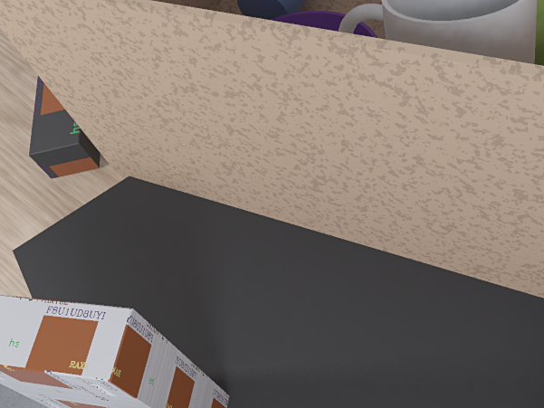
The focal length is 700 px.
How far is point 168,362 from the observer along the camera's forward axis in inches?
15.04

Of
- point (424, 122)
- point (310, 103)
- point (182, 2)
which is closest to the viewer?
point (424, 122)

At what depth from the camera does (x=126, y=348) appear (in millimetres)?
336

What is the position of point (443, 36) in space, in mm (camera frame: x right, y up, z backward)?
(98, 95, -399)

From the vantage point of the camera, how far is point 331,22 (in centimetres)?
57.7

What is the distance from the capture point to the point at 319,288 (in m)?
0.501

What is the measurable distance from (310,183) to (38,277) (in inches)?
9.84

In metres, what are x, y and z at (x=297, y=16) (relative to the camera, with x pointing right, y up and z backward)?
(0.021, 0.157, -0.586)

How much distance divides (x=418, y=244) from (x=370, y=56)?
186mm

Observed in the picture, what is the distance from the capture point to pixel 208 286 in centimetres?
52.4

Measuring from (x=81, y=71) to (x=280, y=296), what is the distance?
207mm

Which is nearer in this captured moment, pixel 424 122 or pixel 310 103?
pixel 424 122

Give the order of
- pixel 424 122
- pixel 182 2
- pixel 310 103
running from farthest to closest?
pixel 182 2
pixel 310 103
pixel 424 122

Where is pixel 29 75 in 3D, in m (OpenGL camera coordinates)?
(-0.239, 0.126, -0.689)

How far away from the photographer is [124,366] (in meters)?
0.335

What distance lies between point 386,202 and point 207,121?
12.3 centimetres

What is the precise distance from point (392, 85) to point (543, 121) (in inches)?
2.73

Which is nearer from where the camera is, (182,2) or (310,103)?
(310,103)

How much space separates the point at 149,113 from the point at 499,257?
24.5cm

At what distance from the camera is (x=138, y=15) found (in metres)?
0.371

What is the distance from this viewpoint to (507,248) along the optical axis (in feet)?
1.382

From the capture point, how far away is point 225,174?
50.4cm
